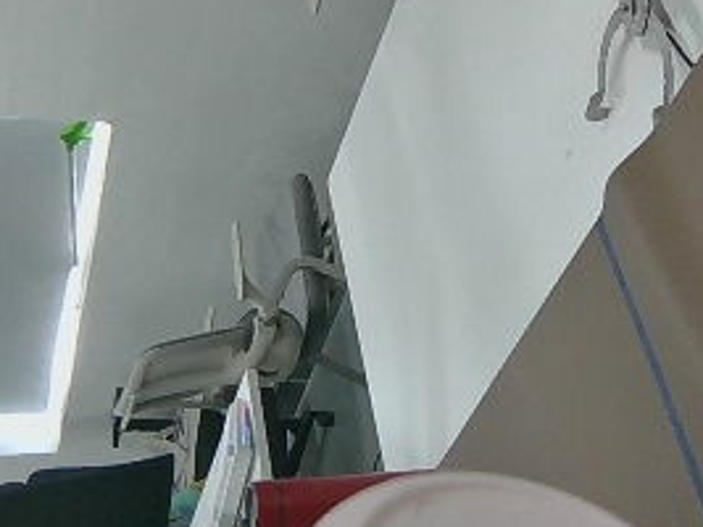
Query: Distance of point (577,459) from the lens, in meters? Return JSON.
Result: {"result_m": 0.935}
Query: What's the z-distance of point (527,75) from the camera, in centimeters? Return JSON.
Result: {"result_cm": 123.9}
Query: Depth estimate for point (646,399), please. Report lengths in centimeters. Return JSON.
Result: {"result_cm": 83.8}
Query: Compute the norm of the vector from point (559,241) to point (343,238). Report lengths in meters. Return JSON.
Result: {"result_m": 0.676}
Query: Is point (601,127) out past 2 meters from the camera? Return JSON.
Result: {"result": false}
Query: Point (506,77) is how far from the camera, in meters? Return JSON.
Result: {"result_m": 1.287}
